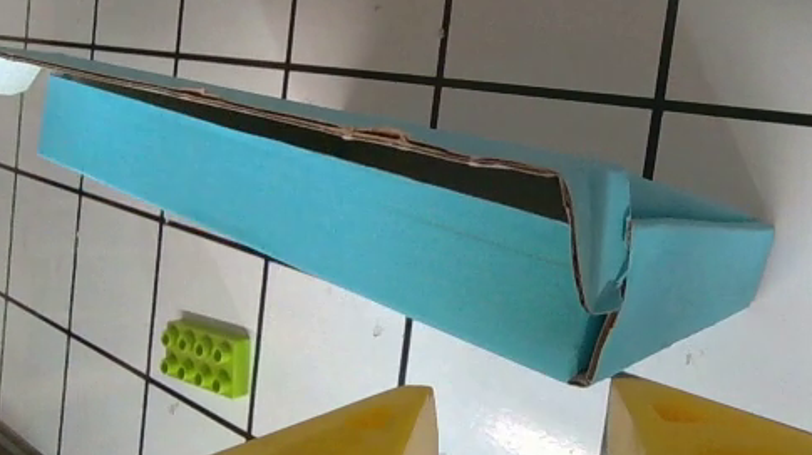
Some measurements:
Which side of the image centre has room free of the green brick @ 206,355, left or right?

right

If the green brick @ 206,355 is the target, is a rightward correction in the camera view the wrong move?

yes

